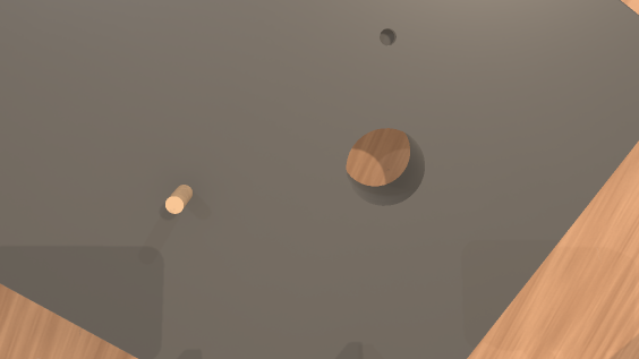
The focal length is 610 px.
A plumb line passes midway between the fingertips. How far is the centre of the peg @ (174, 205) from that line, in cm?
5.8 centimetres
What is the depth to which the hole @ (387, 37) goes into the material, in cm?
0.4 centimetres
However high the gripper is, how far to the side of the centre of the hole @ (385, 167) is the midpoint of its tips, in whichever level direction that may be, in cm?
3.0 centimetres
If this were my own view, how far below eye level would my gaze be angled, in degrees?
78 deg
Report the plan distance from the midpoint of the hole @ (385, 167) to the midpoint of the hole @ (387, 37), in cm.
4.0 centimetres
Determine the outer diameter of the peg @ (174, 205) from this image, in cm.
0.5 centimetres
